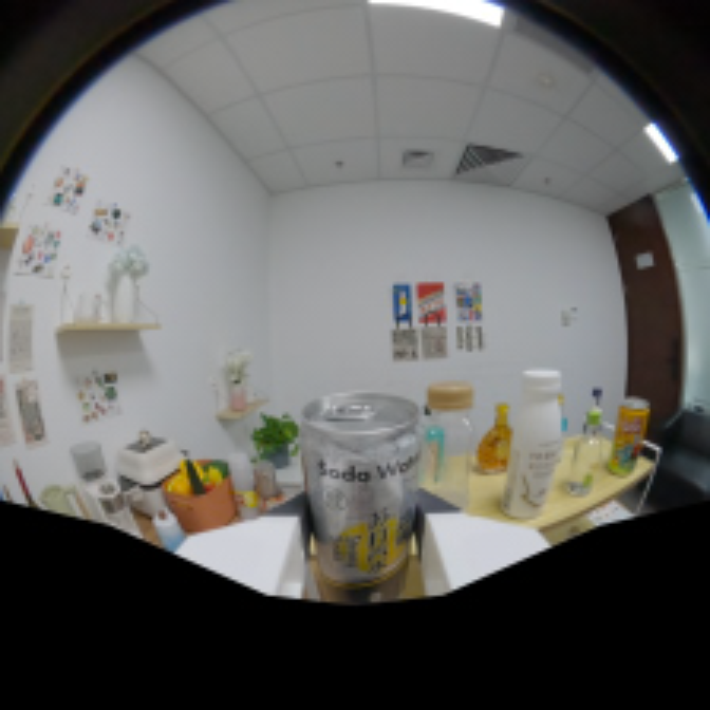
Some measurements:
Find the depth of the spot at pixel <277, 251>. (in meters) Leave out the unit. 2.049
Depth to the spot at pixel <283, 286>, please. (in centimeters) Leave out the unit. 206.1
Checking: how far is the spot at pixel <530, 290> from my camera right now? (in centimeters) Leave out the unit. 188.1
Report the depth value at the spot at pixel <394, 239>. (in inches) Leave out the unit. 77.2
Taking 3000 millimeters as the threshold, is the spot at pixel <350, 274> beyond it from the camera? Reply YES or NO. NO
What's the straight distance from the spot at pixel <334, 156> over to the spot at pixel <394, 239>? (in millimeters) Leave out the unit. 785
